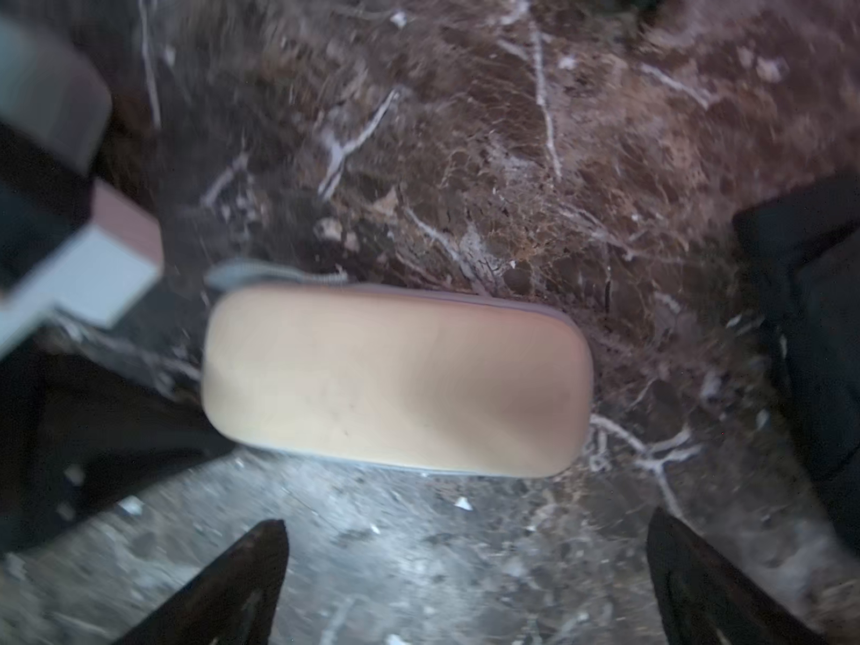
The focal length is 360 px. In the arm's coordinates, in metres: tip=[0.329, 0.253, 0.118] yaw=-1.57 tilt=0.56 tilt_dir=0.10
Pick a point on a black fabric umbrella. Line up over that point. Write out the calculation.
Black fabric umbrella: pixel (855, 391)
Spot straight below the gripper: (483, 473)
Error right in the picture ≈ 0.159 m
Error up in the picture ≈ 0.034 m
Picture right, in the arm's axes = (cos(yaw), sin(yaw)) = (cos(-1.57), sin(-1.57)) = (0.001, -1.000)
Picture up, in the arm's axes = (-sin(yaw), cos(yaw)) = (1.000, 0.001)
Move = error right × picture right + error up × picture up = 0.159 × (0.001, -1.000) + 0.034 × (1.000, 0.001) = (0.034, -0.159) m
Target = tip + move = (0.329, 0.253) + (0.034, -0.159) = (0.363, 0.094) m
Length of the move = √(0.034² + (-0.159)²) = 0.163 m
Lined up already (within 0.02 m)? 0.163 ≥ 0.02, so no
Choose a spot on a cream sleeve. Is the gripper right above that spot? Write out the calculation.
Cream sleeve: pixel (397, 380)
Spot straight below the gripper: (483, 473)
Error right in the picture ≈ -0.037 m
Error up in the picture ≈ 0.037 m
Picture right, in the arm's axes = (cos(yaw), sin(yaw)) = (cos(-1.57), sin(-1.57)) = (0.001, -1.000)
Picture up, in the arm's axes = (-sin(yaw), cos(yaw)) = (1.000, 0.001)
Move = error right × picture right + error up × picture up = -0.037 × (0.001, -1.000) + 0.037 × (1.000, 0.001) = (0.037, 0.037) m
Target = tip + move = (0.329, 0.253) + (0.037, 0.037) = (0.366, 0.290) m
Length of the move = √(0.037² + 0.037²) = 0.052 m
Lined up (within 0.02 m)? 0.052 ≥ 0.02, so no
